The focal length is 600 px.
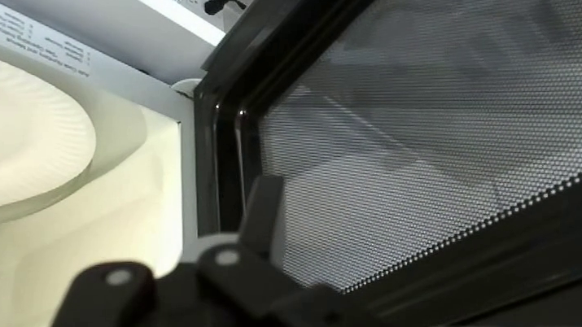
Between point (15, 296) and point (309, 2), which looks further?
point (15, 296)

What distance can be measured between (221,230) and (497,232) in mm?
212

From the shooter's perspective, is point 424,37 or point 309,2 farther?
point 309,2

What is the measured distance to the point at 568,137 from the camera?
0.21 meters

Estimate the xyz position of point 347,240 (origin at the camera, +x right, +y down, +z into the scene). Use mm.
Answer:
(29, 40, 311)

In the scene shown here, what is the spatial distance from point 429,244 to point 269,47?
7.11 inches

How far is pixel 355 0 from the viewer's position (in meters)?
0.33

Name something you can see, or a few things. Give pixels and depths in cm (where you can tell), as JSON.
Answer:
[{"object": "microwave door", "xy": [482, 28], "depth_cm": 25.4}, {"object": "lit microwave", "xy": [84, 255]}]

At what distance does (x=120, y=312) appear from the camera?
0.333ft

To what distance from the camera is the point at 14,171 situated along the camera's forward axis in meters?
0.47

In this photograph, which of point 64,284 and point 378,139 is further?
point 64,284

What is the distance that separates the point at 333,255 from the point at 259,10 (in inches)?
6.65

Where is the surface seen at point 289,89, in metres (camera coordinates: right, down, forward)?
(-0.001, -0.049, 0.389)

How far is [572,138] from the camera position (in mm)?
206

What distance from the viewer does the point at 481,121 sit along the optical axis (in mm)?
247

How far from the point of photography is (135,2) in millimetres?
408

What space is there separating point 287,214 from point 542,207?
18.4 cm

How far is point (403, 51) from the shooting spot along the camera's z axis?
11.77 inches
